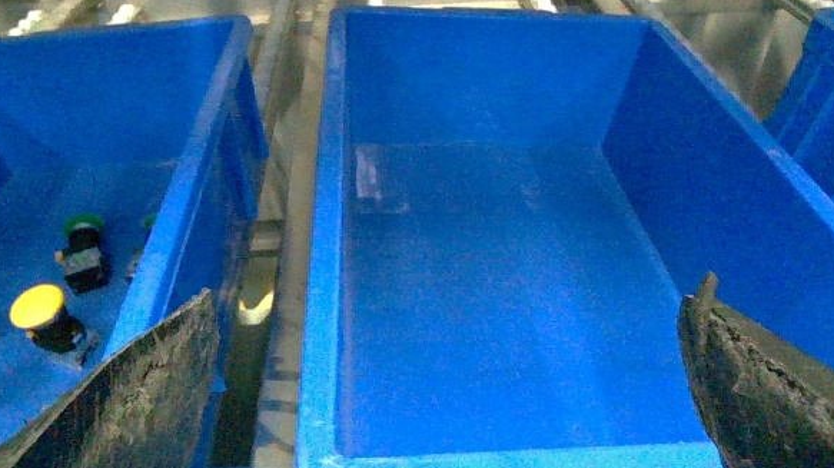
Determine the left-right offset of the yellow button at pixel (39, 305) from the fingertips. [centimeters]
Left by 28.1 cm.

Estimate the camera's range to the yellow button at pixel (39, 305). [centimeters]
43.1 cm.

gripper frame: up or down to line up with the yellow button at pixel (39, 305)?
Down.

